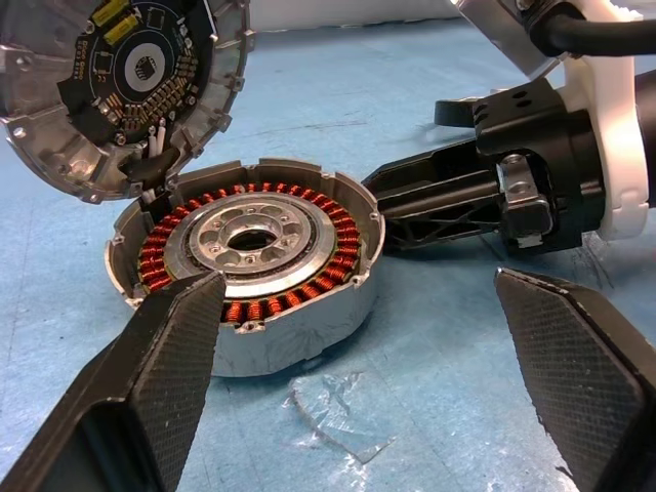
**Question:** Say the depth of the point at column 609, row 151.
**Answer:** 131 mm.

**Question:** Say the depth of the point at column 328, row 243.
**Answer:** 152 mm.

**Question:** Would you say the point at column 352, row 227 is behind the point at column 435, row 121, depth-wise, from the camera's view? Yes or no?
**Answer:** No.

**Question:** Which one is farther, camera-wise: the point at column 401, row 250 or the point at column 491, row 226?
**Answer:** The point at column 401, row 250.

